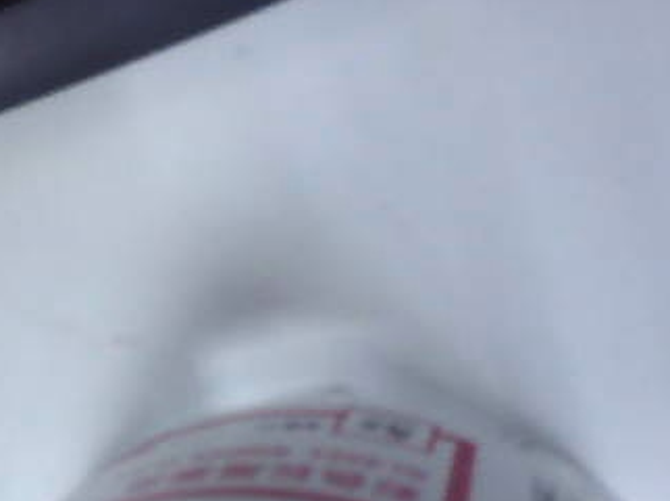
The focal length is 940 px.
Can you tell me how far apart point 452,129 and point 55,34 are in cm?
4.7

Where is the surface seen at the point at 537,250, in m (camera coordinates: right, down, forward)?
(0.024, 0.000, 0.115)

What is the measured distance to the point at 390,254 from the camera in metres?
0.119

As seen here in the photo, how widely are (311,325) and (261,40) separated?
0.118ft

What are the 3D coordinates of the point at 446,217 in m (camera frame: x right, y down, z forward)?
(0.014, -0.004, 0.117)

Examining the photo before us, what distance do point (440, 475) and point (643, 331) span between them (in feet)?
0.100

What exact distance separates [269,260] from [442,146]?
2.6 centimetres

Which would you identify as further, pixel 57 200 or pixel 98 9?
pixel 57 200

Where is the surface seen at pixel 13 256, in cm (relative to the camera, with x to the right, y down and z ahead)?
(-4.4, 0.1, 12.9)

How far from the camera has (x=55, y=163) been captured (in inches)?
4.95

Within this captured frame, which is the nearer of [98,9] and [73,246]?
[98,9]

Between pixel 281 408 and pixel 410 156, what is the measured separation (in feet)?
0.118

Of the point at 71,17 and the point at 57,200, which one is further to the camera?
the point at 57,200

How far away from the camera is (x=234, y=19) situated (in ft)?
0.354

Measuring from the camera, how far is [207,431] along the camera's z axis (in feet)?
0.397

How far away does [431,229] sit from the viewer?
11.7 cm

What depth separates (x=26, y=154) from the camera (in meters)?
0.126

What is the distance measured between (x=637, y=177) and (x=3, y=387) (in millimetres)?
89

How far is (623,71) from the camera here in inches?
4.37

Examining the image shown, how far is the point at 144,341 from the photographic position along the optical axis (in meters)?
0.127

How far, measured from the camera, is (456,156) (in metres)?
0.116
